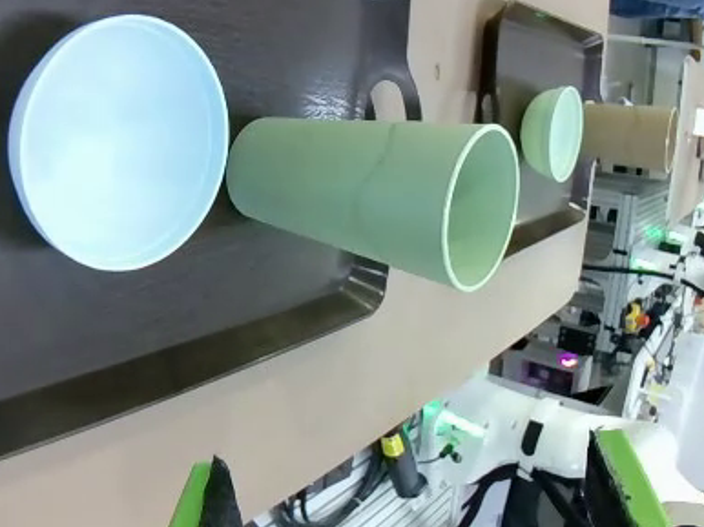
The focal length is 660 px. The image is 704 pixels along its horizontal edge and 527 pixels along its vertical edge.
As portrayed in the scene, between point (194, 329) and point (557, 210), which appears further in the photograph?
point (557, 210)

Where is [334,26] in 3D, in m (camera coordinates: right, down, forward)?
(-0.014, -0.180, 0.481)

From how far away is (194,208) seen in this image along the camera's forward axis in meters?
0.338

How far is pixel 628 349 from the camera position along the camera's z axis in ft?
6.831

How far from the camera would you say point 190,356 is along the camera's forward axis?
1.363 ft

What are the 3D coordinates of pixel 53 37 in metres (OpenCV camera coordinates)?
(-0.151, -0.112, 0.296)

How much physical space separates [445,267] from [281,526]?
58.1 centimetres

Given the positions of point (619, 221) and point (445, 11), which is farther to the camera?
point (619, 221)

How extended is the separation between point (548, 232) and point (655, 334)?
1488mm

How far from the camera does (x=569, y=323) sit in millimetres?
2153

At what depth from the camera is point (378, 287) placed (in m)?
0.553

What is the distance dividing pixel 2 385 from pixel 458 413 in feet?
2.728

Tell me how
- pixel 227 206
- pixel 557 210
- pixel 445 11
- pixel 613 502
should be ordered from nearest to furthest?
pixel 613 502 < pixel 227 206 < pixel 445 11 < pixel 557 210

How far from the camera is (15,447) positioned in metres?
0.299

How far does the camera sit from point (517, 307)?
852 mm

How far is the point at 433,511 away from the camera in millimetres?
1147

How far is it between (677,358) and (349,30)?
6.114ft

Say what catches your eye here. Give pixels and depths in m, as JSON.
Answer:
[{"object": "light green cup", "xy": [374, 197], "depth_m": 0.329}, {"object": "pale blue bowl", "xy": [119, 165], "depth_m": 0.314}]
